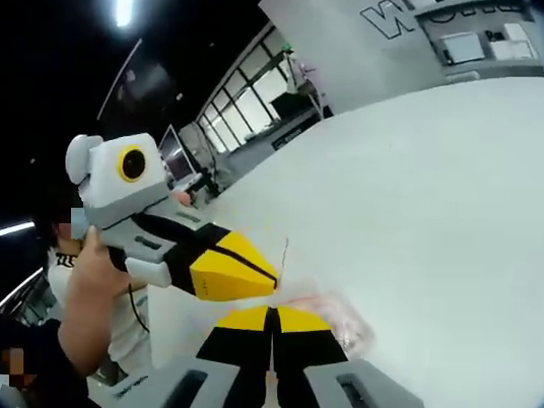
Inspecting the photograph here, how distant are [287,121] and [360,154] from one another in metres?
2.390

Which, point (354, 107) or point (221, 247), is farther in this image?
point (354, 107)

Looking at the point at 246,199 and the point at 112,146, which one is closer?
the point at 112,146

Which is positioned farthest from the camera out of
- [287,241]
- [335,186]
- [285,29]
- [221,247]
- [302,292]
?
[285,29]

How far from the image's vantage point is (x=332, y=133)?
0.834m

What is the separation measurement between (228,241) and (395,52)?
2793 millimetres

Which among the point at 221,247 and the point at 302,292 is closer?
the point at 221,247

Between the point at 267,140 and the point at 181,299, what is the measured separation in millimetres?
2388

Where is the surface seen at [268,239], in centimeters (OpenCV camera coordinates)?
(-0.6, 6.2, 37.3)

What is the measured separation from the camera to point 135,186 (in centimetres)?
14.0

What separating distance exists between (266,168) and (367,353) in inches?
32.03

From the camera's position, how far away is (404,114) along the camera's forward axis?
1.826 feet

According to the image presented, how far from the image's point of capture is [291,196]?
19.17 inches

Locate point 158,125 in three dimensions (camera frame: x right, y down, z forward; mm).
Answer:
(-474, -335, 767)

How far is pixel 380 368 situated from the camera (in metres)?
0.105

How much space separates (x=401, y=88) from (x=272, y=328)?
2772mm

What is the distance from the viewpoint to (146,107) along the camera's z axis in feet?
2.359

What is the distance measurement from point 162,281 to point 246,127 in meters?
5.110

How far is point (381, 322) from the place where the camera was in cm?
14.0

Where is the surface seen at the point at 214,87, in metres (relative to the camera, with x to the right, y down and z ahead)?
(-1.343, -2.776, 4.416)

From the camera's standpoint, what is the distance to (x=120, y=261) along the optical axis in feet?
0.414

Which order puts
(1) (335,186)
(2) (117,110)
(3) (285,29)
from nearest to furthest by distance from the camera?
(1) (335,186) → (2) (117,110) → (3) (285,29)

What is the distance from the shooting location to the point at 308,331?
0.262ft
